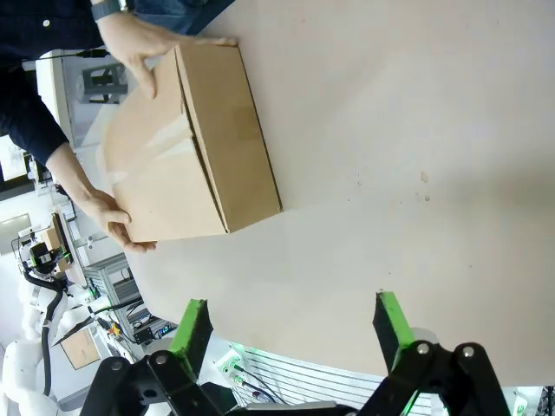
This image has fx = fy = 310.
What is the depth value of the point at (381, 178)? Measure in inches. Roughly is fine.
13 in
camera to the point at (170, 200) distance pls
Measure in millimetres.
438 mm
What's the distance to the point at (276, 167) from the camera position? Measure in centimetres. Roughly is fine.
43 cm
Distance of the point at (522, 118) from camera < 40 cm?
yep
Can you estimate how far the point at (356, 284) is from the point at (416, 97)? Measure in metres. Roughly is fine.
0.24 m
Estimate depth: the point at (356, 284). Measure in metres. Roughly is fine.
0.40 m
